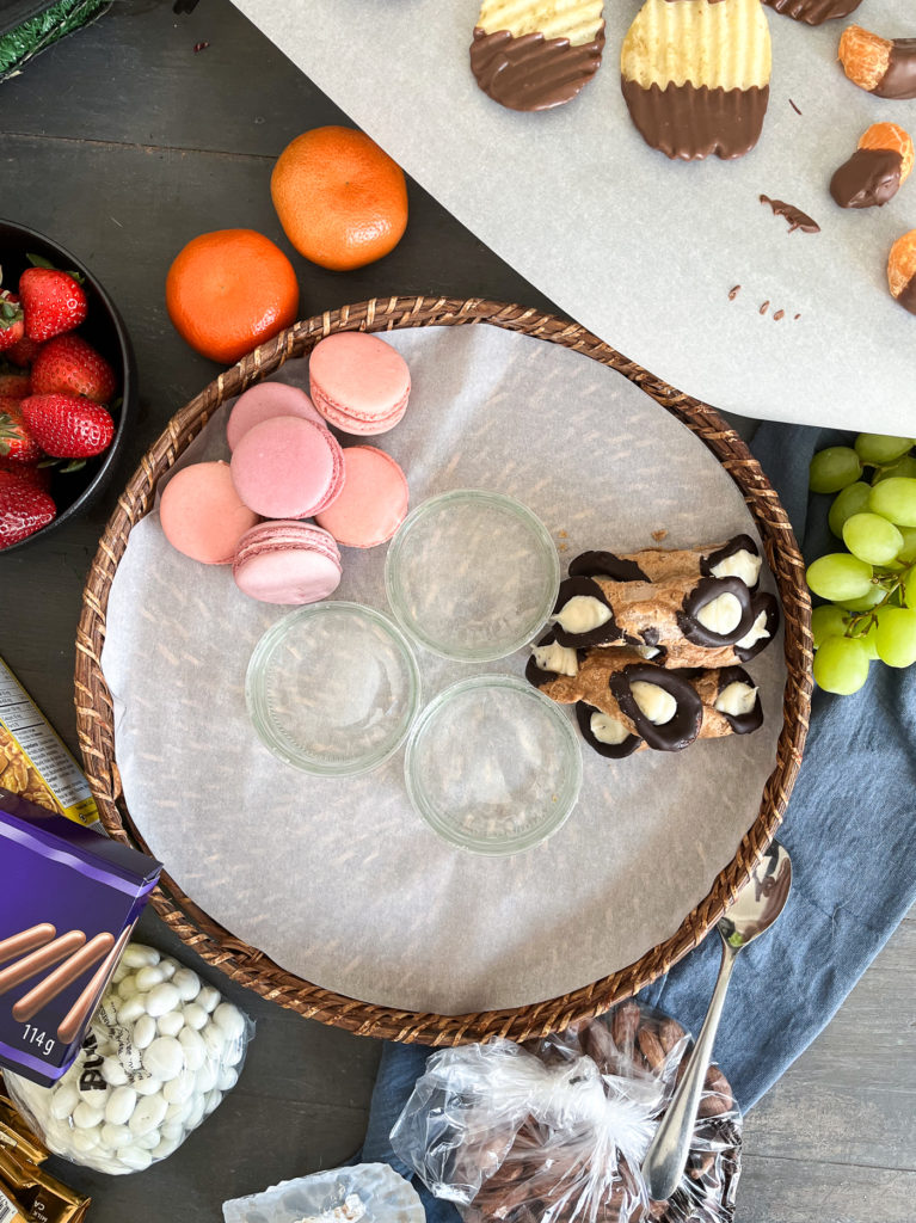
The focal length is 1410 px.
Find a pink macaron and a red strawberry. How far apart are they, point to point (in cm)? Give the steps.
Pink macaron: pixel (288, 467), depth ≈ 56.0 cm
Red strawberry: pixel (67, 425), depth ≈ 56.9 cm
Difference across the image ≈ 9.1 cm
Depth difference = 56.9 − 56.0 = 0.9 cm
Total distance = √(difference across the image² + depth difference²) = √(9.1² + 0.9²) = 9.1 cm
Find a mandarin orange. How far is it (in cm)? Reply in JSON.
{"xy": [339, 198], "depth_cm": 58.2}
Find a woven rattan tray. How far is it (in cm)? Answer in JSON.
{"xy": [253, 958], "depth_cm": 59.8}
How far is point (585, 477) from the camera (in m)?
0.606
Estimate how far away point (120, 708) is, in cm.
59.2
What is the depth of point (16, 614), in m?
0.637
